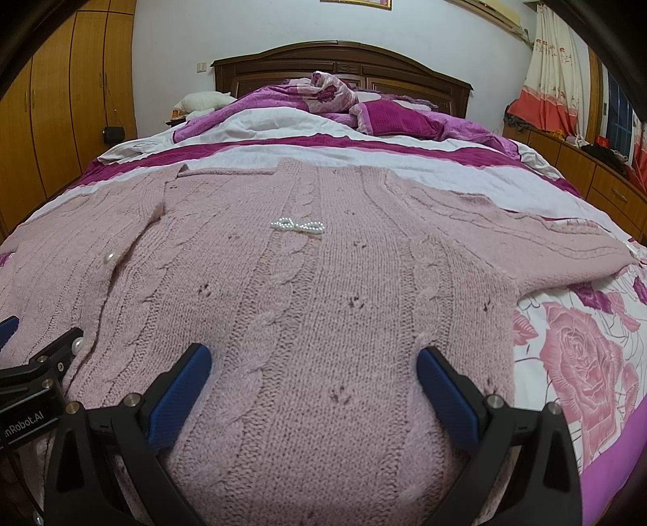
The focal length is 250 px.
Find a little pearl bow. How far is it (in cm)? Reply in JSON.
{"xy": [298, 226], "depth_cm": 15.8}
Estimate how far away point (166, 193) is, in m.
0.23
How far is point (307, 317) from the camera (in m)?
0.11
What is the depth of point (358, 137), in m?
0.54
